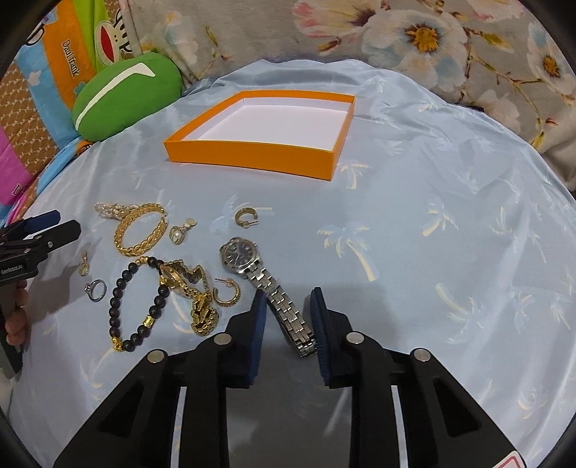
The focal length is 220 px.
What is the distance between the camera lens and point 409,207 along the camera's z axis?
0.174 meters

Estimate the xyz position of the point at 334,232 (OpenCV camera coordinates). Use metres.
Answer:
(0.033, -0.007, 0.162)

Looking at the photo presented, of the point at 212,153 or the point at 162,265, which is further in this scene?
the point at 212,153

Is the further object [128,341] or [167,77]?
[167,77]

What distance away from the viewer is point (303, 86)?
35.5cm

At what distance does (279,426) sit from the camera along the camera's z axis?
0.083 metres

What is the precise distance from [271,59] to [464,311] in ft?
1.897

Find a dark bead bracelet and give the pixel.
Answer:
[140,309]

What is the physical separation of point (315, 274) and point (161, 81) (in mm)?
646

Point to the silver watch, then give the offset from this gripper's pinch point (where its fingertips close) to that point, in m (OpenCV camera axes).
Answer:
[241,253], offset (-0.033, -0.028, 0.017)

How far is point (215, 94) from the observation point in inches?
15.44

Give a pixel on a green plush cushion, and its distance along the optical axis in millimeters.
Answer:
[126, 100], 373 millimeters

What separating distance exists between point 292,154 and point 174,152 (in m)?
0.155

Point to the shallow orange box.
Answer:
(251, 154)

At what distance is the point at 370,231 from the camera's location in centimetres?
16.0

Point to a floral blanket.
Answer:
(413, 32)

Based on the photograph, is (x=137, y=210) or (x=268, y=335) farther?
(x=137, y=210)

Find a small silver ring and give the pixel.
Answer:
[97, 289]

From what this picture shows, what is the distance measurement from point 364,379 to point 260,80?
518mm

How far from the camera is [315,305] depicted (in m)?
0.106

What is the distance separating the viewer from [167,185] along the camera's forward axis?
0.701 feet

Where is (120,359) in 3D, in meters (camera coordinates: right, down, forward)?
(-0.112, 0.078, 0.100)

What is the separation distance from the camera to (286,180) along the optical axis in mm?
203
